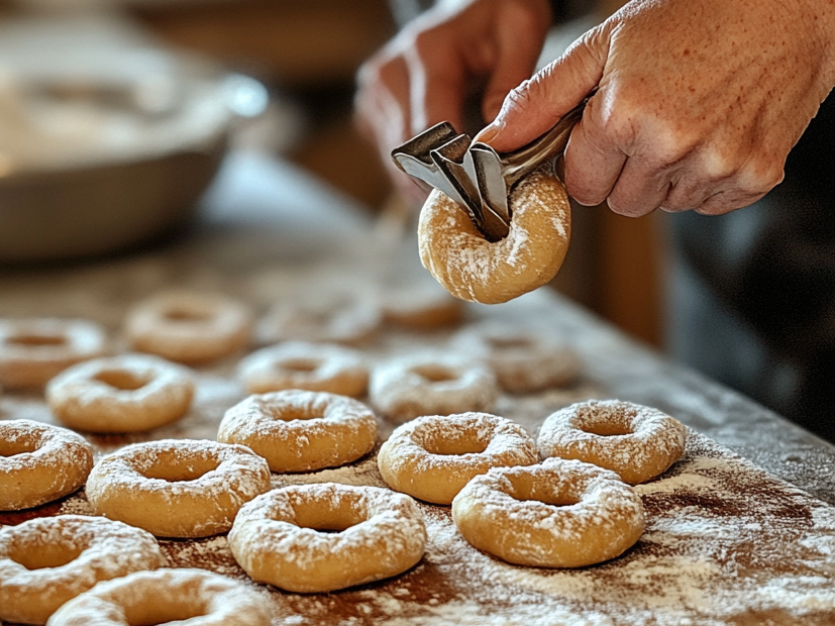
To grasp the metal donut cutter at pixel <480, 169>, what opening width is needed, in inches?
1.6 inches
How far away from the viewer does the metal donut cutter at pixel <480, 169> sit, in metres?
0.778 metres
